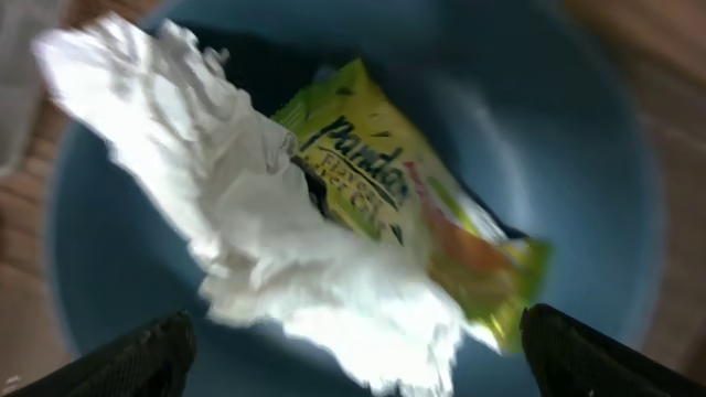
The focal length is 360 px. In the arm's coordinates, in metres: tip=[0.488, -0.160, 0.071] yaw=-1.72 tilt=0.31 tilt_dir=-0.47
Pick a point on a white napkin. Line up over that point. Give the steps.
White napkin: pixel (300, 275)
Spot straight below the gripper: (346, 291)
Gap right in the image ~ -0.015 m
Gap up in the image ~ 0.006 m
Image right, in the arm's axes = (cos(yaw), sin(yaw)) = (cos(-1.72), sin(-1.72)) = (-0.149, -0.989)
Image up, in the arm's axes = (-sin(yaw), cos(yaw)) = (0.989, -0.149)
Move = gap right * image right + gap up * image up = -0.015 * (-0.149, -0.989) + 0.006 * (0.989, -0.149) = (0.008, 0.014) m
Goal = tip + move = (0.488, -0.160) + (0.008, 0.014) = (0.496, -0.146) m
Distance to move = sqrt(0.008**2 + 0.014**2) = 0.016 m
Lined up already (within 0.02 m)? 0.016 < 0.02, so yes
